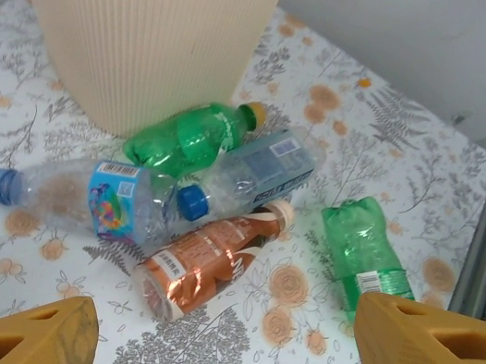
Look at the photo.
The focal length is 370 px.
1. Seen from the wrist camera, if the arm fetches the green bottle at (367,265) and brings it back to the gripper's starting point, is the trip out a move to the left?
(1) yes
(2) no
(2)
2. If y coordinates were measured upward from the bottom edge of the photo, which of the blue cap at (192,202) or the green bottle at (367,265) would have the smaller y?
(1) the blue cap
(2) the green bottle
(2)
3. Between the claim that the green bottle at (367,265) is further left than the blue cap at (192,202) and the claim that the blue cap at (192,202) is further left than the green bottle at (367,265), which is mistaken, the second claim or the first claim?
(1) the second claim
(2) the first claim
(2)
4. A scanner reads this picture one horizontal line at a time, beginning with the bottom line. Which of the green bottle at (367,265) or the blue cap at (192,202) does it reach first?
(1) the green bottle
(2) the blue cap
(1)
